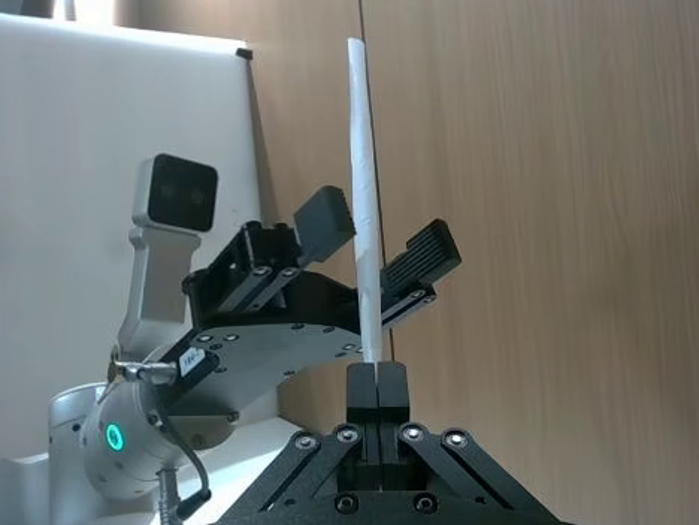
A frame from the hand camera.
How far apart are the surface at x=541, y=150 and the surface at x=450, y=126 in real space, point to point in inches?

5.0

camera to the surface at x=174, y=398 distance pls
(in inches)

10.2

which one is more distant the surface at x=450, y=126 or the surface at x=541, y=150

surface at x=450, y=126

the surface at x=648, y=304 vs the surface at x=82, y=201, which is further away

surface at x=82, y=201

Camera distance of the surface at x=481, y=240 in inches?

24.9

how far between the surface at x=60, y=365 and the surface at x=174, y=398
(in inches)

29.8

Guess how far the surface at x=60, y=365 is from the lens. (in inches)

35.8

